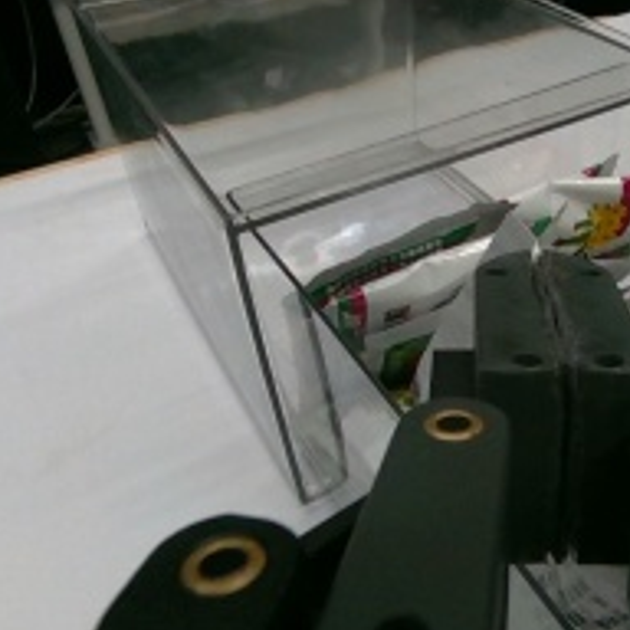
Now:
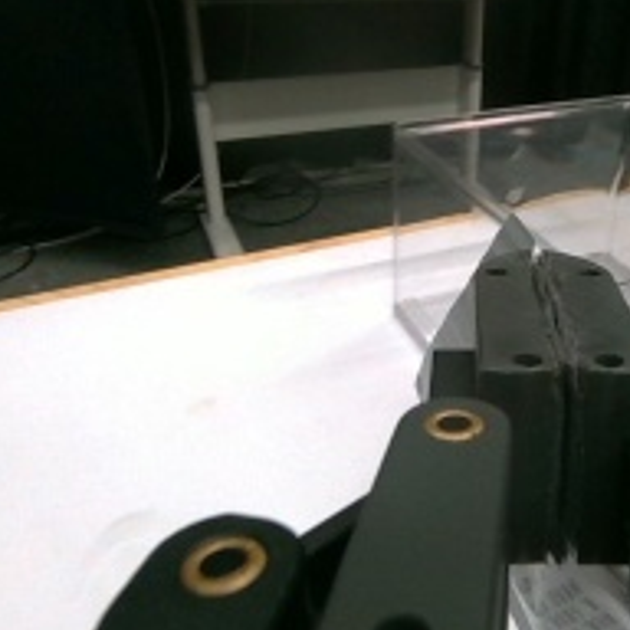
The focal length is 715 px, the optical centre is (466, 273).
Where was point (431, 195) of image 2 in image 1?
[110, 85]
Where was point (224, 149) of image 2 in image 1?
[104, 56]
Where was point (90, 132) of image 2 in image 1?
out of view
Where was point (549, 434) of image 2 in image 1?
on the gripper
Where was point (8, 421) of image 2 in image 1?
out of view
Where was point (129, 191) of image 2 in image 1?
out of view
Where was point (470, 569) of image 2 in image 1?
on the gripper
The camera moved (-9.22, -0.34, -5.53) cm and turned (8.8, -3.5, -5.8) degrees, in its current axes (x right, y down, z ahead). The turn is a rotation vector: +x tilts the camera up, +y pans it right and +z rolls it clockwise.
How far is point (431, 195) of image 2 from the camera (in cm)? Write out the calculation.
Same point in image 1: (110, 85)
Lens distortion: small
Corrected for the turn = (110, 85) rotated by (-8.8, 3.5, 5.8) degrees = (187, 171)
Parallax in x = 187 - 431 = -244 px
Pixels from centre = 187 - 466 = -279 px
Depth = (focal length × move right - pixels from centre × move ahead) / parallax = (715 × (-9.22) - (-279) × (-5.53)) / (-244) = (-6592.3 - 1542.87) / (-244) = -8135.17 / (-244) = 33.3 cm
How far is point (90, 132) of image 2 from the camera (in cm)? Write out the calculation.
Same point in image 1: out of view, so can't triangulate
Estimated depth ≈ 147.2 cm
